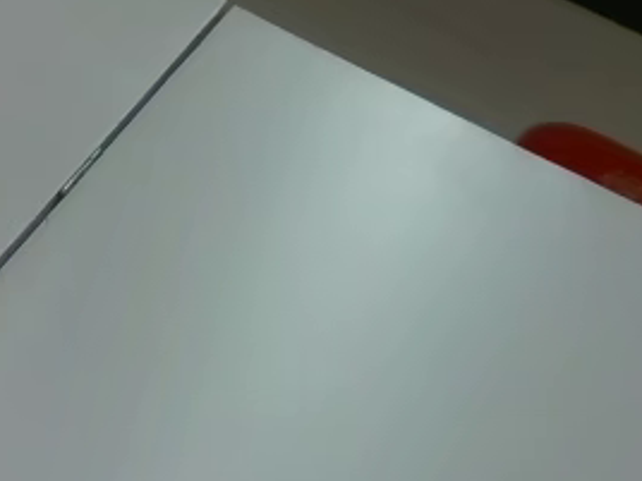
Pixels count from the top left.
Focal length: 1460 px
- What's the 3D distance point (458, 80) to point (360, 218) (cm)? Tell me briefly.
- Approximately 143.1 centimeters.
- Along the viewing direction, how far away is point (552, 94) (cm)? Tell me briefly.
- Depth: 228.4 centimeters.
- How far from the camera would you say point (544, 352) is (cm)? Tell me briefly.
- Its depth is about 80.6 centimeters.
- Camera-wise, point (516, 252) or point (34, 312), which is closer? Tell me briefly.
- That's point (34, 312).
